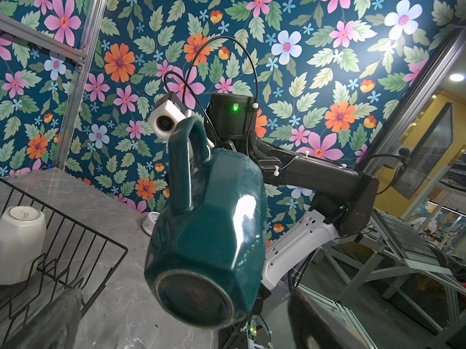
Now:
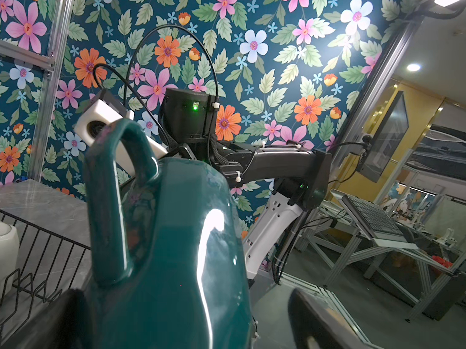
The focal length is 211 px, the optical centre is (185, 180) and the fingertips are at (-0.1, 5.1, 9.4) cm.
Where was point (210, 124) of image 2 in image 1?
[250, 122]
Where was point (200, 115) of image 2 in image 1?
[240, 114]
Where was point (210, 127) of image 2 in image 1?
[250, 125]
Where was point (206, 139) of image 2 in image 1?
[245, 136]
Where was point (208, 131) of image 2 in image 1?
[247, 129]
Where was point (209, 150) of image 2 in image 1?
[248, 146]
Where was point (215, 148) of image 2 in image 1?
[255, 144]
